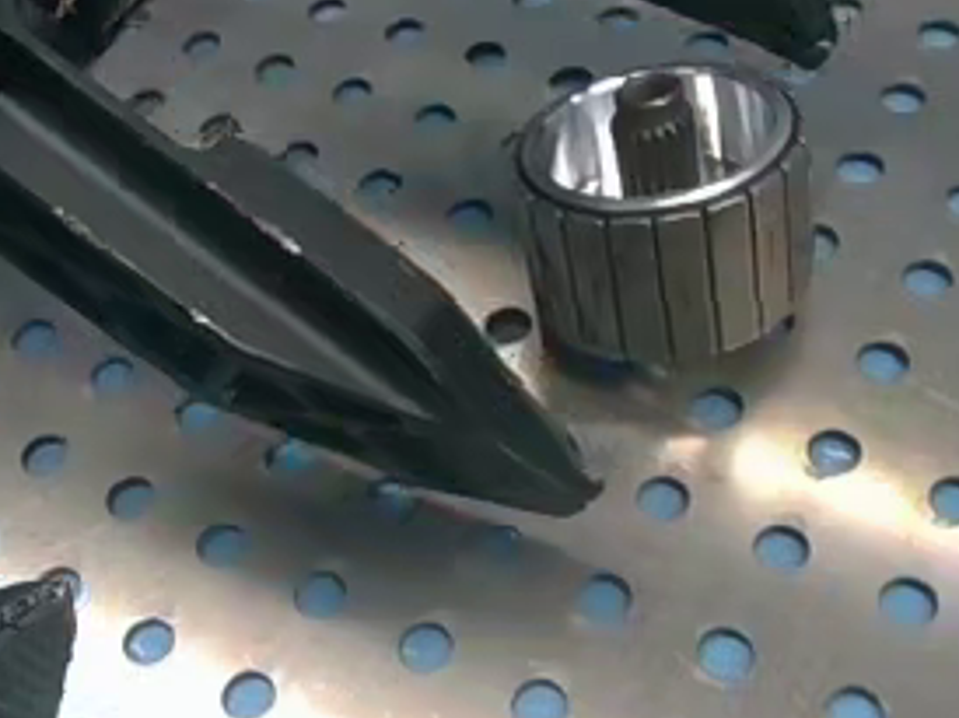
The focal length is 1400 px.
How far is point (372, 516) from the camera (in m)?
0.18
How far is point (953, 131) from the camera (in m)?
0.20
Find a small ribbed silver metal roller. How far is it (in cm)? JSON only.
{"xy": [666, 173], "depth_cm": 17.8}
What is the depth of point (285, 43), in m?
0.24
